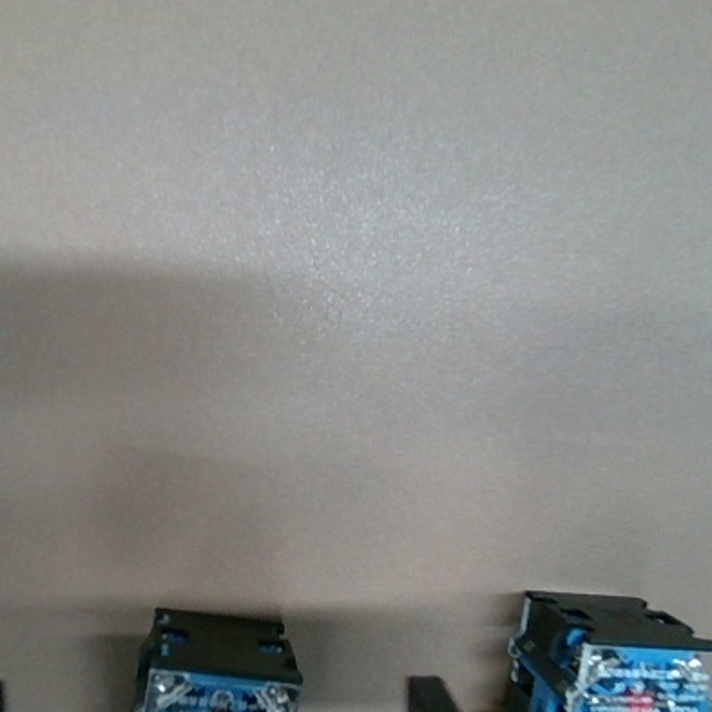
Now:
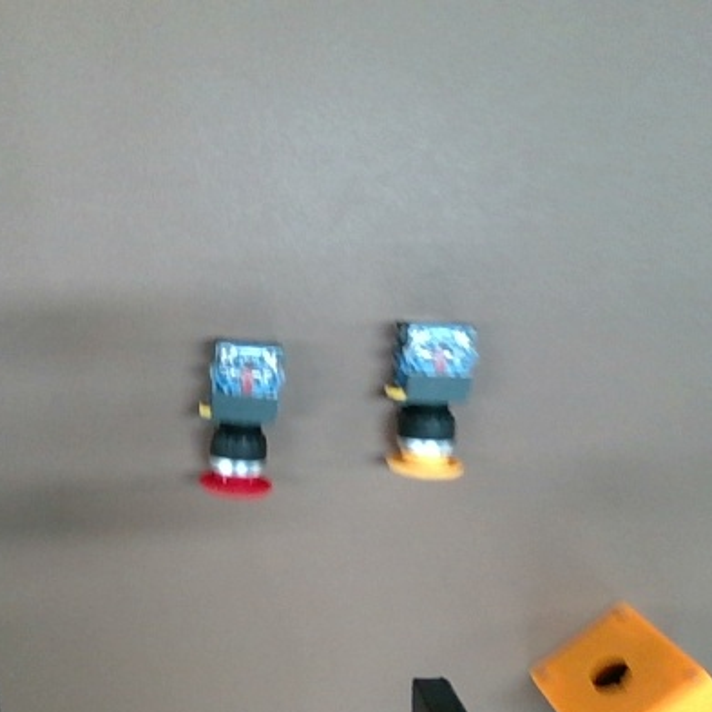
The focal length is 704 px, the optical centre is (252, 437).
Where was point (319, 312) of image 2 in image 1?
[374, 571]
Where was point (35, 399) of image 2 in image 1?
out of view
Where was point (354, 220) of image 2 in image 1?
[462, 390]
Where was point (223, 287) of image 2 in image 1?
[174, 513]
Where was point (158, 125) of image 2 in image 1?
[45, 159]
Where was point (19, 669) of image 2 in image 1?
out of view
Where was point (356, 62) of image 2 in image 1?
[498, 57]
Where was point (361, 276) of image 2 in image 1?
[466, 503]
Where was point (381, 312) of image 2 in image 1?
[498, 575]
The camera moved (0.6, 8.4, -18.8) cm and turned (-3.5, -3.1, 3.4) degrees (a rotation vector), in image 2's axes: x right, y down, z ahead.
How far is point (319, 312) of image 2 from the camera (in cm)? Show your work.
Match in image 1: (374, 571)
Lens distortion: small
With the camera's turn undone = (374, 571) rotated by (3.5, 3.1, -3.4) degrees = (419, 520)
Disparity in y = 520 - 312 = 208 px
Pixels from centre = 520 - 437 = 83 px
Depth = (focal length * move down - pixels from centre * move ahead) / disparity = (704 * 8.4 - 83 * (-18.8)) / 208 = (5913.6 - (-1560.4)) / 208 = 7474 / 208 = 35.9 cm
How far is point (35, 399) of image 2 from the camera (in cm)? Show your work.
Match in image 1: out of view, so can't triangulate
Depth by eye: about 36.1 cm
